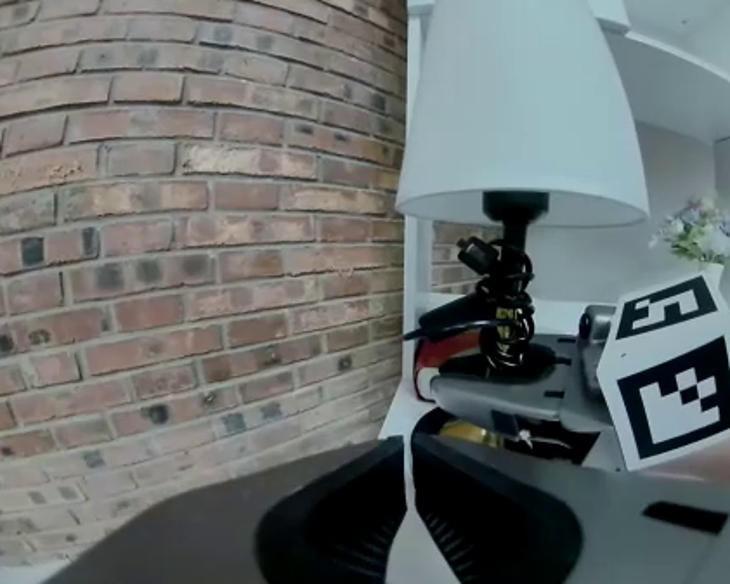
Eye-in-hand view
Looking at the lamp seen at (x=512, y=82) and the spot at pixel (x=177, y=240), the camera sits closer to the lamp seen at (x=512, y=82).
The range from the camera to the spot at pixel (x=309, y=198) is forty-eight centimetres.
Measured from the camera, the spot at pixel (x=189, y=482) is forty-one centimetres away.
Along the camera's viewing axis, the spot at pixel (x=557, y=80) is eight centimetres out.
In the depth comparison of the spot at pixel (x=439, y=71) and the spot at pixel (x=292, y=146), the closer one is the spot at pixel (x=439, y=71).
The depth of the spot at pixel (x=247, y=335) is forty-six centimetres.
